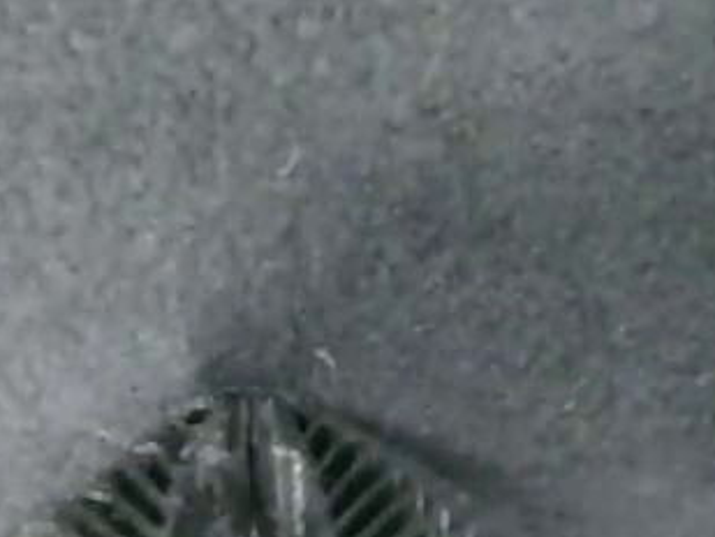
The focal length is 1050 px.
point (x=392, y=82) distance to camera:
12.1 centimetres
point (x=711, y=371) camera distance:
13.0 centimetres
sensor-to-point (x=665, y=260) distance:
12.6 centimetres
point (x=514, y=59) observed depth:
12.2 centimetres
